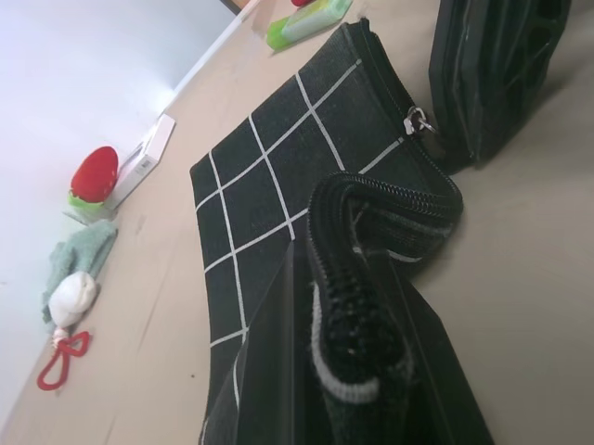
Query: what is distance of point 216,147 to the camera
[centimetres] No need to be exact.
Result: 20 cm
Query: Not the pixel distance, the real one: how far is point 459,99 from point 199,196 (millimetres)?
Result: 139 mm
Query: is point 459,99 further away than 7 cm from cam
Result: yes
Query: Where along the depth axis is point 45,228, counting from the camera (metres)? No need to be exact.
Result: 0.59 m
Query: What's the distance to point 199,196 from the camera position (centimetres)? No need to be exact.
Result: 20 cm
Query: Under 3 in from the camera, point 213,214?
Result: no
